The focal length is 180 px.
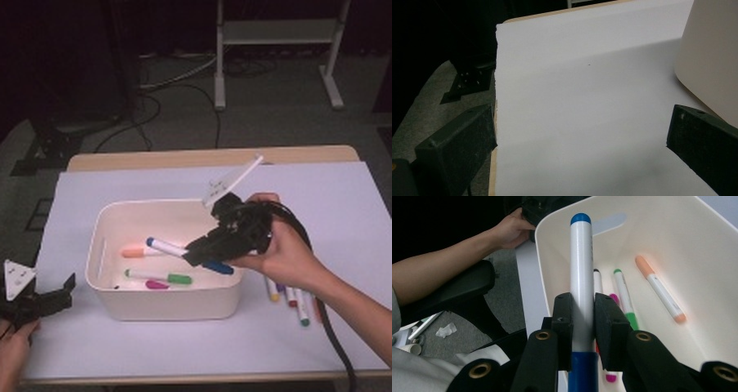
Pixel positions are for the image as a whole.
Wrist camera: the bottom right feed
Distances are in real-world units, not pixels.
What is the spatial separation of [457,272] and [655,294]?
394mm

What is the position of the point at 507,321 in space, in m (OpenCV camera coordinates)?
(-0.375, 0.177, 1.153)

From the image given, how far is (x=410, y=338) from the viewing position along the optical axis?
1.202m

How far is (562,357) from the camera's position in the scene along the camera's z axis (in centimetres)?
7.7

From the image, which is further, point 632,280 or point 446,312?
point 446,312

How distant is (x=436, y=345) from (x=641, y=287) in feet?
4.505

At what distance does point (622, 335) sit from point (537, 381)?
40 mm

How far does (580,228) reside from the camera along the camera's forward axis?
0.134m

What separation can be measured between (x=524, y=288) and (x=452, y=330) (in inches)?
43.88

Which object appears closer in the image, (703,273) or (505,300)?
(703,273)

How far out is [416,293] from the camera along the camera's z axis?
362 mm

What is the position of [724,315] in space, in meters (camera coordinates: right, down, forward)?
(0.185, 0.025, 0.204)

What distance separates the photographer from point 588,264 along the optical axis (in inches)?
4.66

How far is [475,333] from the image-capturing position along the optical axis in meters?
1.164

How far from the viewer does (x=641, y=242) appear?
0.302 m

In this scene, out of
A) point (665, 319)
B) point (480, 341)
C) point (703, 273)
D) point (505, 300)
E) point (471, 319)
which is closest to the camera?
point (703, 273)

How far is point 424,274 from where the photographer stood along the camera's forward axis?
35.5 cm
